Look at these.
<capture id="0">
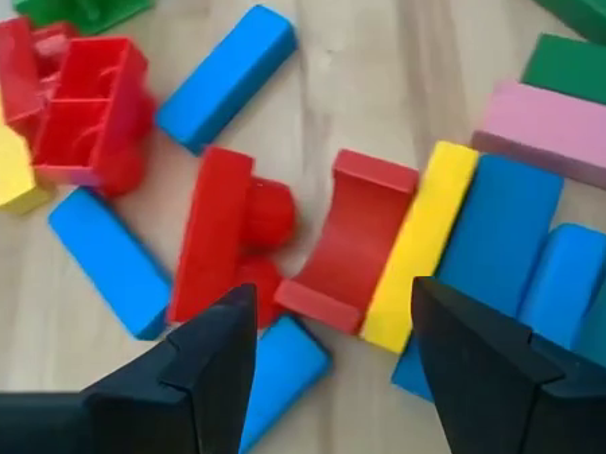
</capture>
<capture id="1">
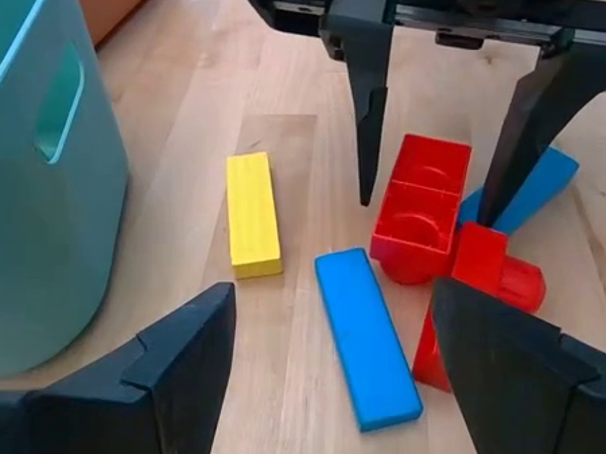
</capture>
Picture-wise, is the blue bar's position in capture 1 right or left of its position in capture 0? right
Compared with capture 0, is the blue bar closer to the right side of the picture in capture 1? yes
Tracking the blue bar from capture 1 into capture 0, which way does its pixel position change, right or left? left
